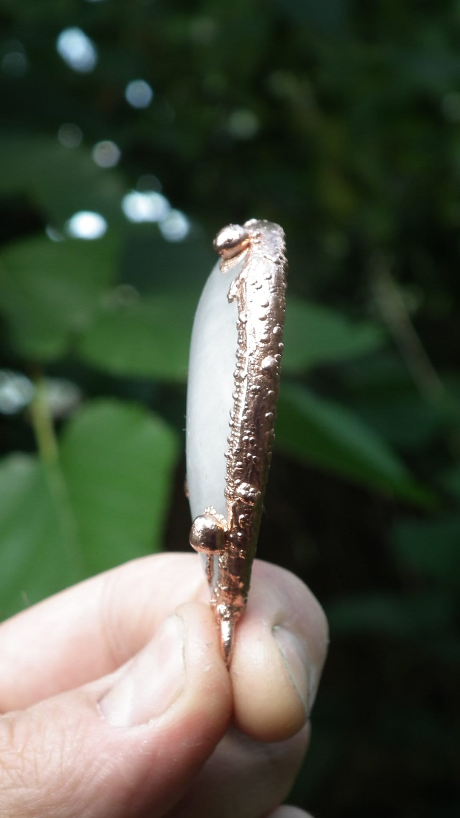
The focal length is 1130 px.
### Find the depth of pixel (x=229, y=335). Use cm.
12.1 centimetres.

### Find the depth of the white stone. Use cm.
12.2 centimetres.

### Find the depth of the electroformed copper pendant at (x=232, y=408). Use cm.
11.8 centimetres.

